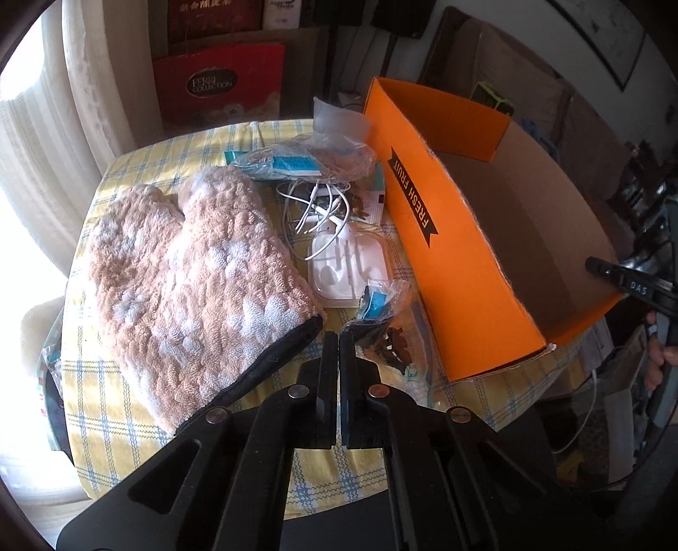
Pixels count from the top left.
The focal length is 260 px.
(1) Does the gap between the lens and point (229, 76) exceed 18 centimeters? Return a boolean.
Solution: true
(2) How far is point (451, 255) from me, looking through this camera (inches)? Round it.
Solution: 6 inches
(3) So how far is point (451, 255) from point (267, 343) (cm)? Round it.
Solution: 12 centimeters
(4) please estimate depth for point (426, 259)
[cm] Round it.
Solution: 18 centimeters
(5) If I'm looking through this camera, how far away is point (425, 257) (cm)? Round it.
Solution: 19 centimeters
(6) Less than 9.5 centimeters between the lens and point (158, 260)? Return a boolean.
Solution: false
